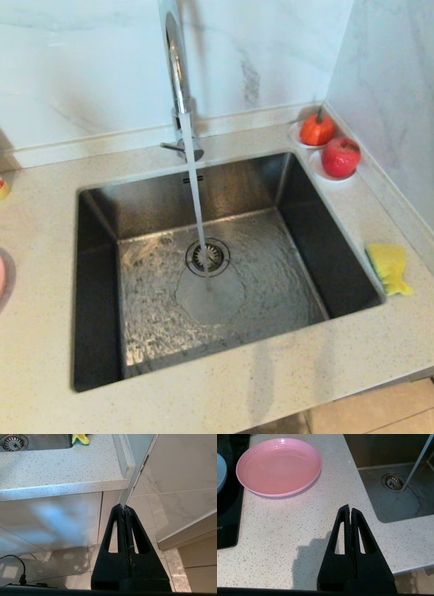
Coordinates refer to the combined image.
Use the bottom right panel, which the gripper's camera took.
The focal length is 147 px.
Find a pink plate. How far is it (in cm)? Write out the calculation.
Position in the image: (279, 467)
Edges: (236, 467), (321, 467)
Size in the image = 321 - 236 = 85 px
Physical size ≈ 19.2 cm
Depth = focal length · physical size / size in the image = 147 · 19.2 / 85 = 33.2 cm
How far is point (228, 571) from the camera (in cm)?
24.2
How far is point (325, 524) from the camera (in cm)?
29.1
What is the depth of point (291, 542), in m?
0.270
